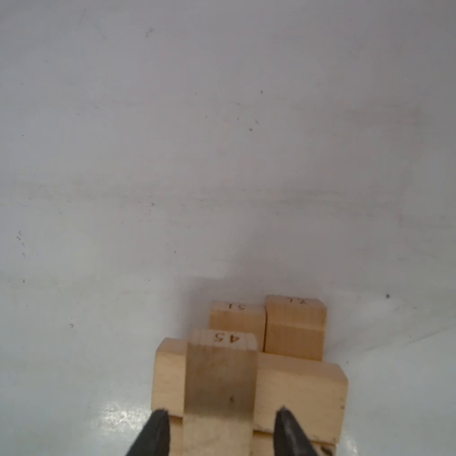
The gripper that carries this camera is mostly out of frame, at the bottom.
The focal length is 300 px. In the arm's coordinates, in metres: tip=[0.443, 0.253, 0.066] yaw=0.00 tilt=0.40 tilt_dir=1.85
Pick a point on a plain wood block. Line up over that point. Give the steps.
Plain wood block: pixel (231, 316)
Spot straight below the gripper: (219, 410)
Gap right in the image ~ 0.002 m
Gap up in the image ~ 0.023 m
Image right, in the arm's axes = (cos(yaw), sin(yaw)) = (cos(0.00), sin(0.00)) = (1.000, 0.000)
Image up, in the arm's axes = (-sin(yaw), cos(yaw)) = (0.000, 1.000)
Move = gap right * image right + gap up * image up = 0.002 * (1.000, 0.000) + 0.023 * (0.000, 1.000) = (0.002, 0.023) m
Target = tip + move = (0.443, 0.253) + (0.002, 0.023) = (0.445, 0.276) m
Length of the move = sqrt(0.002**2 + 0.023**2) = 0.023 m
Already lined up (within 0.02 m)? 0.023 >= 0.02, so no
